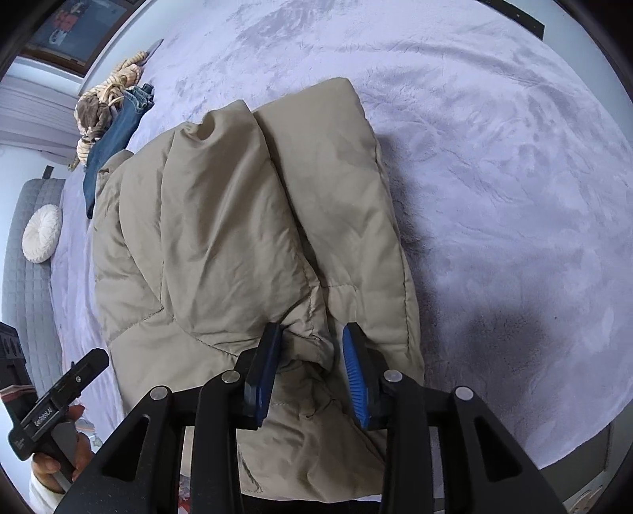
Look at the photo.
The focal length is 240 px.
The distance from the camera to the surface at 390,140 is 166 millimeters.
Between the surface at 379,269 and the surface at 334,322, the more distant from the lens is the surface at 334,322.
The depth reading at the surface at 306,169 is 127 millimeters.
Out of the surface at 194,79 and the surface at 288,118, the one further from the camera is the surface at 194,79.
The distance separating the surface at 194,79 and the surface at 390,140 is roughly 458 millimeters.
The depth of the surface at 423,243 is 148 millimeters.
